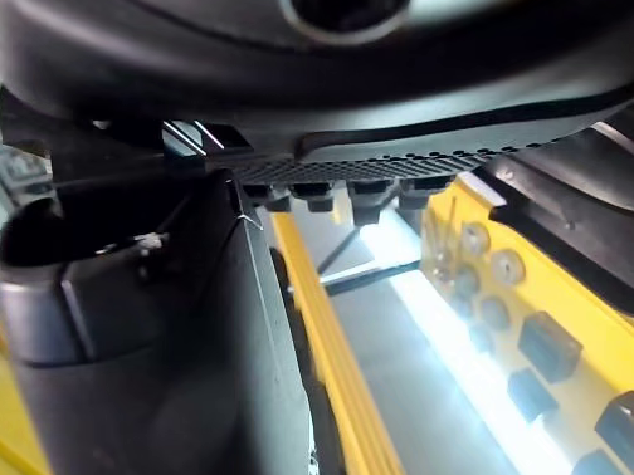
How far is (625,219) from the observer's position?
0.305m

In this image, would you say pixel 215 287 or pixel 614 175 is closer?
pixel 215 287

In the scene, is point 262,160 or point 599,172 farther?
point 599,172

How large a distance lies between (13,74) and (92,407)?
54 millimetres

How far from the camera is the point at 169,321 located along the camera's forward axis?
0.055 metres

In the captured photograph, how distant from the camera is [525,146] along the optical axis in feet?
0.254

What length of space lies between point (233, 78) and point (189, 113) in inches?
0.43

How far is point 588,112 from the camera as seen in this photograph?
0.233 ft

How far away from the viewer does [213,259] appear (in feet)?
0.209

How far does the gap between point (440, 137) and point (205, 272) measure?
49mm

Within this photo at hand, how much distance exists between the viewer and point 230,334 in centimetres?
6.3

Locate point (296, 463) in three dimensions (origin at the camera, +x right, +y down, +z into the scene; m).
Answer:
(-0.005, 0.054, 0.090)

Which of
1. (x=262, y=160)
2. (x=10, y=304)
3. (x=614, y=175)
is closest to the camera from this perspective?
(x=10, y=304)

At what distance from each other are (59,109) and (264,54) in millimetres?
37

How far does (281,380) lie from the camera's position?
8.6 cm

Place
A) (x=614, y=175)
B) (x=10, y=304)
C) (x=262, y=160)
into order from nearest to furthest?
1. (x=10, y=304)
2. (x=262, y=160)
3. (x=614, y=175)

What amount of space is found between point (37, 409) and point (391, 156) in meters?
0.078

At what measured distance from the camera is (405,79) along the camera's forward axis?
58 millimetres

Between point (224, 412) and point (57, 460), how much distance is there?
34 mm

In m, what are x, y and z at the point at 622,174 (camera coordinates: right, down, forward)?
(0.226, -0.047, 0.290)

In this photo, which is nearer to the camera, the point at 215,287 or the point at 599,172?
the point at 215,287

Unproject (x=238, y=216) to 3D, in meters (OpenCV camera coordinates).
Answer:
(-0.016, -0.004, 0.078)

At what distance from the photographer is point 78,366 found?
0.053 meters
